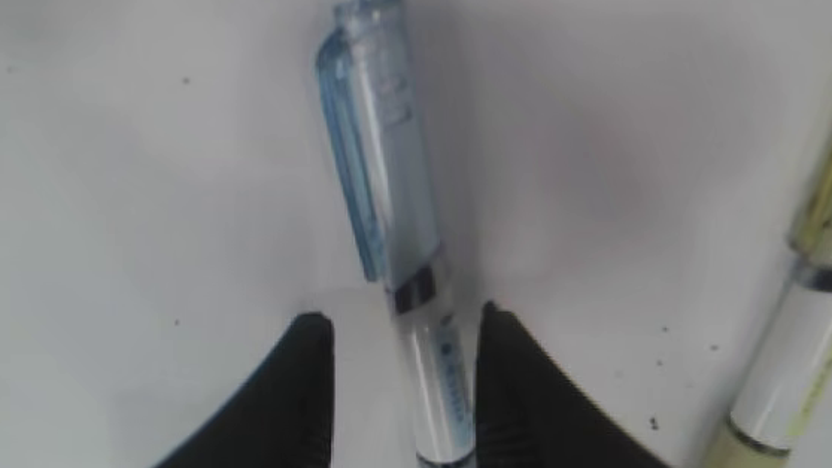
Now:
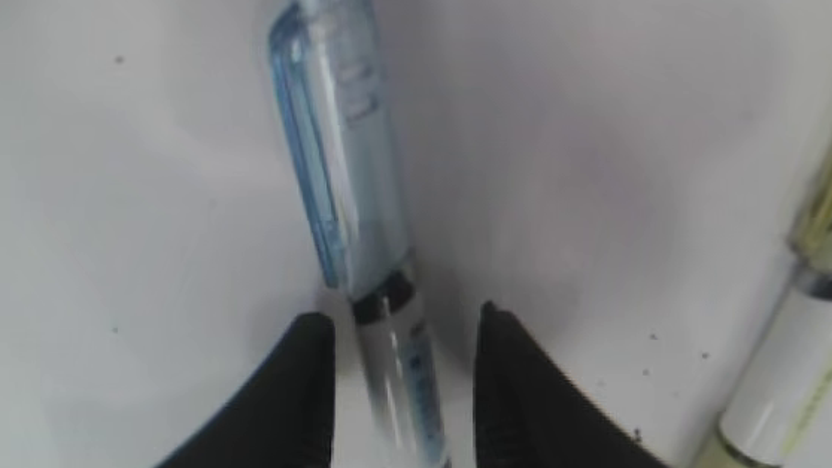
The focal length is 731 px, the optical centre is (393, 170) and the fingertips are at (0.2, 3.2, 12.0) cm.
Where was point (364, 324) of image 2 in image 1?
[401, 312]
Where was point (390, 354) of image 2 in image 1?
[422, 341]
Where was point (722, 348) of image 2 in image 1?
[730, 340]
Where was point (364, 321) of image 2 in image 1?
[401, 309]
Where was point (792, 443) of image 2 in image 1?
[799, 427]
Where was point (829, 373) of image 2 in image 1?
[830, 361]
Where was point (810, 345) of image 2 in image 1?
[811, 334]
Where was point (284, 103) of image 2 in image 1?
[329, 115]
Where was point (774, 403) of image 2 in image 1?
[780, 390]
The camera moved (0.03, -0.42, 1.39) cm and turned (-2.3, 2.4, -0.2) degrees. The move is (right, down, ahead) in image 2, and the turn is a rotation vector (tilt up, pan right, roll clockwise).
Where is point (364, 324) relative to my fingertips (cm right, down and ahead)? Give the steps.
In image 1: (401, 312)
Lens distortion: small
Without the rotation = (401, 312) rotated by (2.3, -2.4, 0.2) degrees = (370, 282)
Disparity in y = 282 − 324 = -42 px
Pixels from centre = 282 − 170 = 112 px
Depth = (focal length × move down − pixels from centre × move ahead) ÷ disparity = (731 × (-0.42) − 112 × 1.39) ÷ (-42) = (-307.02 − 155.68) ÷ (-42) = -462.7 ÷ (-42) = 11.0 cm
Right of the camera = (x − centre x) × depth ÷ focal length = (364 − 393) × 11.0 ÷ 731 = -0.4 cm
Down from the camera = (y − centre y) × depth ÷ focal length = (324 − 170) × 11.0 ÷ 731 = 2.3 cm
From the fingertips = (right, down, depth) − fingertips = (-0.4, 2.3, 11.0) − (0.2, 3.2, 12.0) = (-0.6, -0.9, -1.0) cm
Between the fingers? maybe
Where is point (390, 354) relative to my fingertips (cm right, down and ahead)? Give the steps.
In image 1: (422, 341)
Lens distortion: small
Without the rotation = (422, 341) rotated by (2.3, -2.4, 0.2) degrees = (391, 310)
Disparity in y = 310 − 354 = -44 px
Pixels from centre = 310 − 170 = 140 px
Depth = (focal length × move down − pixels from centre × move ahead) ÷ disparity = (731 × (-0.42) − 140 × 1.39) ÷ (-44) = (-307.02 − 194.6) ÷ (-44) = -501.62 ÷ (-44) = 11.4 cm
Right of the camera = (x − centre x) × depth ÷ focal length = (390 − 393) × 11.4 ÷ 731 = 0.0 cm
Down from the camera = (y − centre y) × depth ÷ focal length = (354 − 170) × 11.4 ÷ 731 = 2.9 cm
From the fingertips = (right, down, depth) − fingertips = (0.0, 2.9, 11.4) − (0.2, 3.2, 12.0) = (-0.2, -0.3, -0.6) cm
Between the fingers? yes
